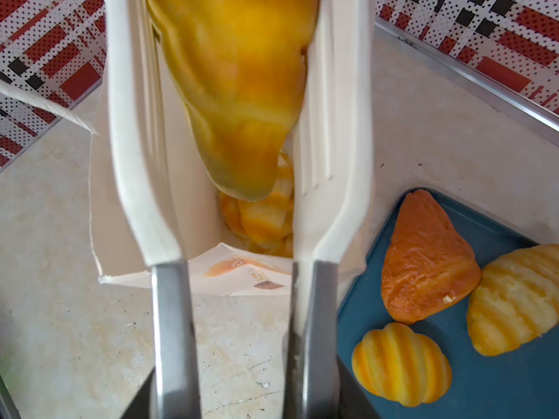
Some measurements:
Input: The blue tray at (552, 398) is to the right of the end effector, true? Reply YES or NO.
Output: YES
Input: The golden croissant at (518, 301) is to the right of the end effector, true? Reply YES or NO.
Output: YES
Input: In the image, to point at the blue tray at (552, 398), up or down for the end effector?
Output: down
Input: How far is the golden croissant at (518, 301) in front of your fingers, counting only the direction they point?
Output: 14.3 centimeters
Input: How far does the hand need to go straight ahead to be even with the blue tray at (552, 398)?
Output: 10.5 centimeters
